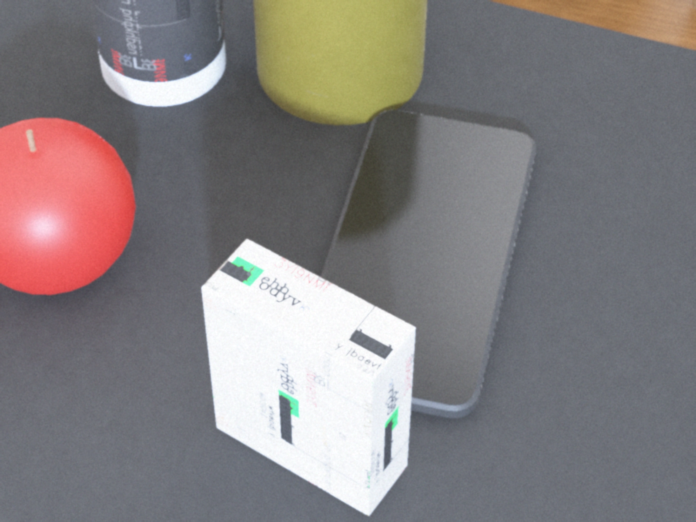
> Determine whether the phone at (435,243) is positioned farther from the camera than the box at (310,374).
yes
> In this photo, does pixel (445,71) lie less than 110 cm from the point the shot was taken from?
yes
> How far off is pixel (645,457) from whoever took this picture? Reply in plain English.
Estimated at 61.8 cm.
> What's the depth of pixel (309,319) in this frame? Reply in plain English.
54.7 cm or so.
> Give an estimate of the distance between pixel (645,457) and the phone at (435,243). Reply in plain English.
Straight line: 12.9 cm.
